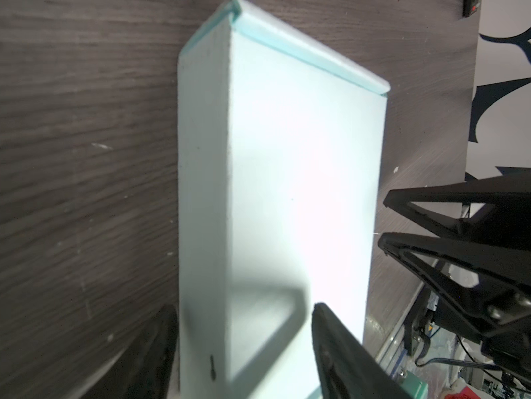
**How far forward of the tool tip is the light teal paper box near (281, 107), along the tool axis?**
20 mm

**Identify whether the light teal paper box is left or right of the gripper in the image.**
right

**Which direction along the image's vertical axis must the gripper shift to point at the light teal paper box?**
up

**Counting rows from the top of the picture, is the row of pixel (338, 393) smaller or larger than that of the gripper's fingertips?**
larger

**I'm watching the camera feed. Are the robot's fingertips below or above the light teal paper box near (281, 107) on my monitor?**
below

